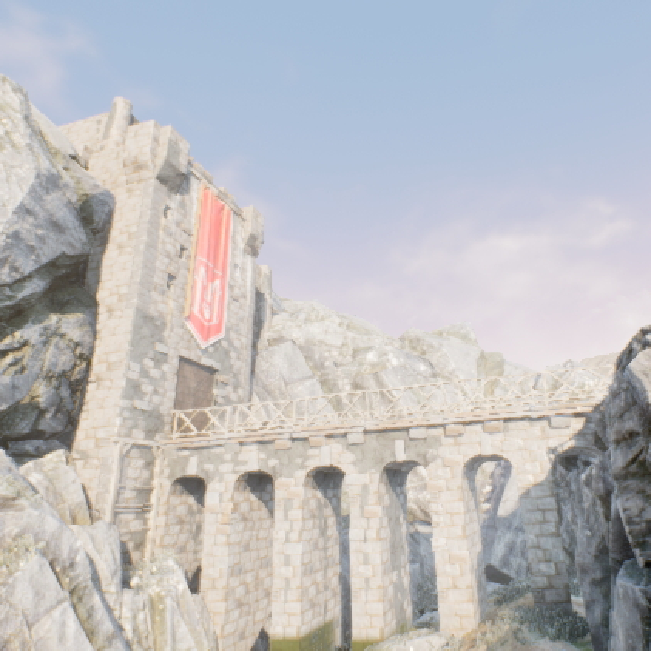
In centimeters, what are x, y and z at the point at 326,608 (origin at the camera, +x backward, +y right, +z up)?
(-1961, 17, -1090)

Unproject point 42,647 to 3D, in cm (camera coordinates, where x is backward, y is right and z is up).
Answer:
(-1338, -679, -785)

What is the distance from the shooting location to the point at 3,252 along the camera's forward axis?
16370 millimetres

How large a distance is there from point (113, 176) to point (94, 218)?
3.46 meters

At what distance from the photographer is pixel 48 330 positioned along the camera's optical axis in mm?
19046

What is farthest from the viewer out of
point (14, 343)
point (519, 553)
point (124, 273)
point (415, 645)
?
point (519, 553)

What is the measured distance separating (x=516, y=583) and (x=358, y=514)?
30.1ft

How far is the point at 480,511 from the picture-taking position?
98.4 feet

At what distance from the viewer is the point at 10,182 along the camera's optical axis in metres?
17.4

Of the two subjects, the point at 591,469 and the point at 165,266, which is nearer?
the point at 591,469

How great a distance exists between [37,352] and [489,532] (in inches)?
946

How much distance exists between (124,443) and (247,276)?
13.2 m

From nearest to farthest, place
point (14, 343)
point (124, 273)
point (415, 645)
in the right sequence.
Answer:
point (415, 645)
point (14, 343)
point (124, 273)

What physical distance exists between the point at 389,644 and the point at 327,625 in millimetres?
4663

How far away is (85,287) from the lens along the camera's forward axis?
23.4 m

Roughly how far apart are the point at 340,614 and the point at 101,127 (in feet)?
95.3

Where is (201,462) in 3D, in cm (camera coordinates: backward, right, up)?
(-2121, -490, -555)

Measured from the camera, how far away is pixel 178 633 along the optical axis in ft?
57.2

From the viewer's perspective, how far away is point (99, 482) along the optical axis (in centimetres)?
1976

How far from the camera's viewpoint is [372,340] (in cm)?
4122

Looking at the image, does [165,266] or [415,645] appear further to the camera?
[165,266]

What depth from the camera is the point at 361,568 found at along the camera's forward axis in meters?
17.3

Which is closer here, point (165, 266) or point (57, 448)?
point (57, 448)
